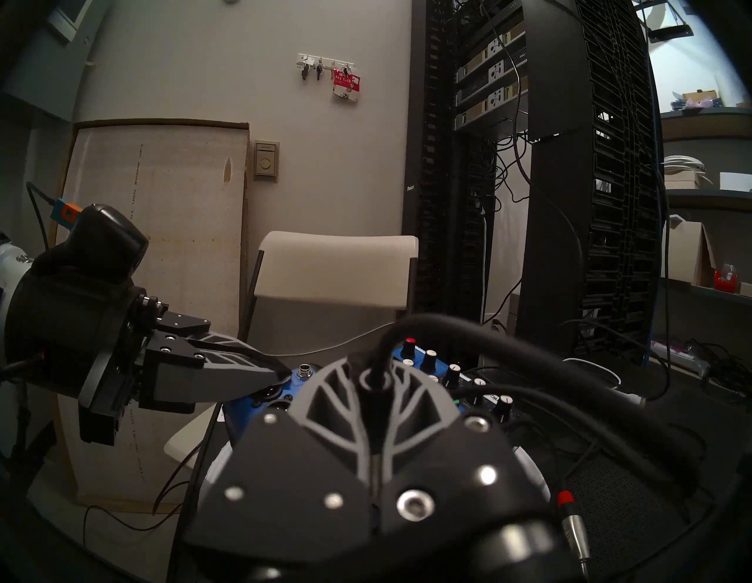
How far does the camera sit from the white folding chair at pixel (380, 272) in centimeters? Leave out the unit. 80.4
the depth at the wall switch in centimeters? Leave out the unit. 97.0
